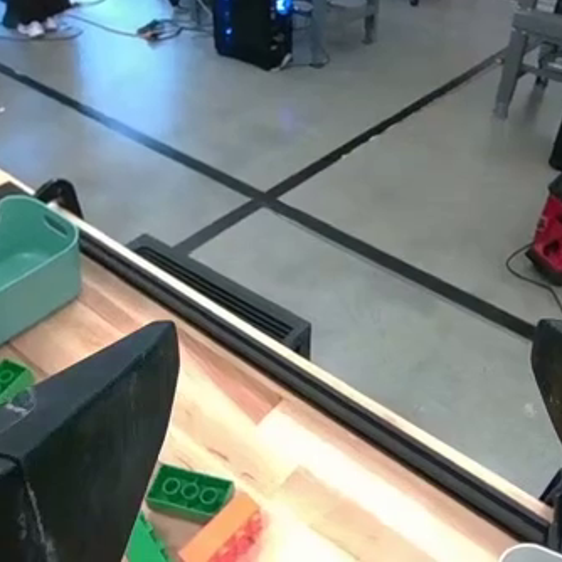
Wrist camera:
Would the green block seen at (190, 495) have to move rightward in the picture to reach its centre? Yes
Of two statements, 'the green block seen at (190, 495) is left of the centre' and 'the green block seen at (190, 495) is right of the centre', which is true, the second or the first? The first
